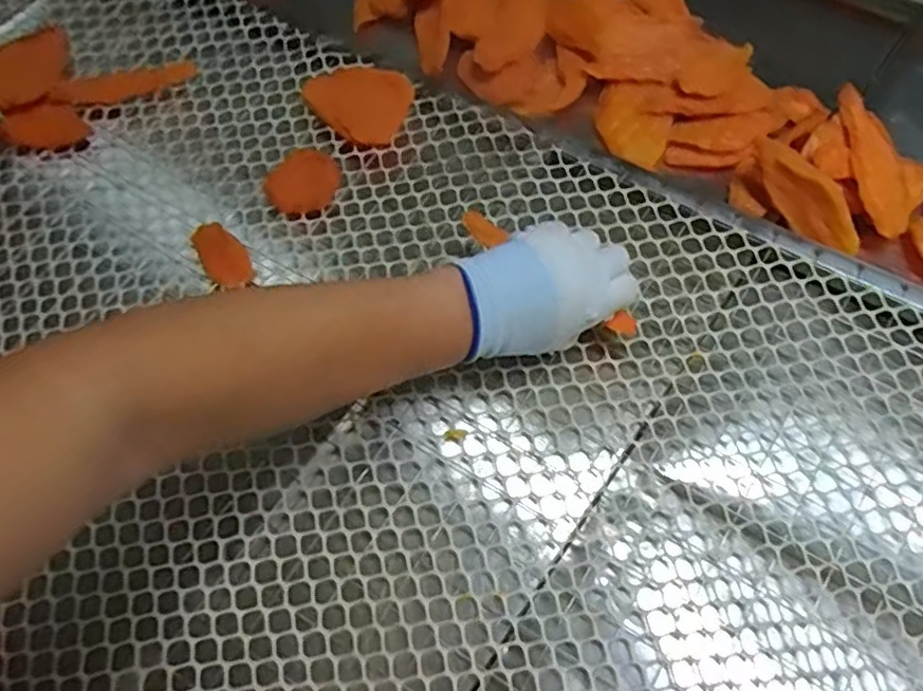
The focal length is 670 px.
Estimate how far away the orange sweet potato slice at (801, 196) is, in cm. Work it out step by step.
Opposite edges: (756, 158), (859, 240)
Actual span ≈ 10.5 cm
Span in the image = √((859 − 756)² + (240 − 158)²) = 132 px
Depth = focal length × actual span ÷ span in the image = 670 × 10.5 ÷ 132 = 53.3 cm
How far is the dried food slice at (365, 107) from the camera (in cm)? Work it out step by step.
Opposite edges: (301, 94), (414, 94)
Actual span ≈ 10.3 cm
Span in the image = 414 − 301 = 113 px
Depth = focal length × actual span ÷ span in the image = 670 × 10.3 ÷ 113 = 61.1 cm
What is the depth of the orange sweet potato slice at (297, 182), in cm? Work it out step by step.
Opposite edges: (264, 181), (341, 181)
Actual span ≈ 6.9 cm
Span in the image = 341 − 264 = 77 px
Depth = focal length × actual span ÷ span in the image = 670 × 6.9 ÷ 77 = 60.0 cm
